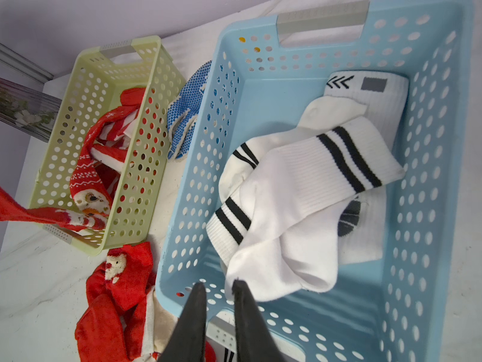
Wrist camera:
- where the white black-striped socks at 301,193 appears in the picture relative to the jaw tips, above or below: Above
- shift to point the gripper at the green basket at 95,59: Left 229 millimetres / up 101 millimetres
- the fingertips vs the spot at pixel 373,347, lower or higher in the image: Higher
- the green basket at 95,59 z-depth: 374 millimetres
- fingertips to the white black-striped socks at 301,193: 133 millimetres
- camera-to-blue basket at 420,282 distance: 141 millimetres
